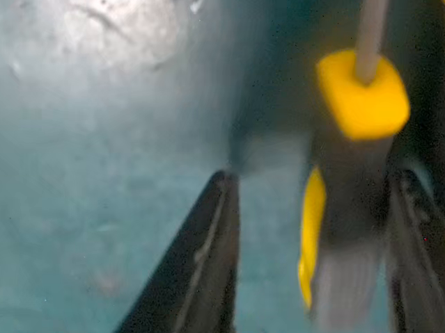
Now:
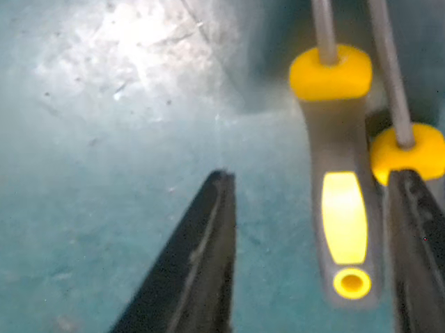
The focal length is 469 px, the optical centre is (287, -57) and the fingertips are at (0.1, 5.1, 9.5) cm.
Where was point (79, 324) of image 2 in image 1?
[121, 282]
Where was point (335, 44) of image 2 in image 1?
out of view
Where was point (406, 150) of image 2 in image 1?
out of view
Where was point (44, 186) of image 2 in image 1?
[91, 121]
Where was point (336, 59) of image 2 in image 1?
out of view
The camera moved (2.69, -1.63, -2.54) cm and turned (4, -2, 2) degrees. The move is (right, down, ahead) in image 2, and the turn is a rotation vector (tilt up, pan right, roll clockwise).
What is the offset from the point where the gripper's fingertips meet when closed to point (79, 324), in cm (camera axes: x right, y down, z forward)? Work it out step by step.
Same point in image 1: (121, 282)
Lens distortion: small
Without the rotation = (121, 282) rotated by (-4, 2, -2) degrees = (144, 336)
Parallax in x = 144 − 79 = 65 px
Pixels from centre = 144 − 287 = -143 px
Depth = (focal length × move right − pixels from centre × move ahead) ÷ parallax = (469 × 2.69 − (-143) × (-2.54)) ÷ 65 = (1261.61 − 363.22) ÷ 65 = 898.39 ÷ 65 = 13.8 cm
Right of the camera ≈ -6.2 cm
Down from the camera ≈ 10.5 cm
From the fingertips = (right, down, depth) − fingertips = (-6.2, 10.5, 13.8) − (0.1, 5.1, 9.5) = (-6.3, 5.4, 4.3) cm
Is that point where the fingertips would close? no
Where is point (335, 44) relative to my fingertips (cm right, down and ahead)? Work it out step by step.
Same point in image 1: out of view, so can't triangulate
Depth by eye ≈ 9.9 cm
Right of the camera = (x − centre x) × depth ÷ focal length = (335 − 287) × 9.9 ÷ 469 = 1.0 cm
Down from the camera = (y − centre y) × depth ÷ focal length = (44 − (-57)) × 9.9 ÷ 469 = 2.1 cm
From the fingertips = (right, down, depth) − fingertips = (1.0, 2.1, 9.9) − (0.1, 5.1, 9.5) = (0.9, -3.0, 0.4) cm
Is that point where the fingertips would close? no
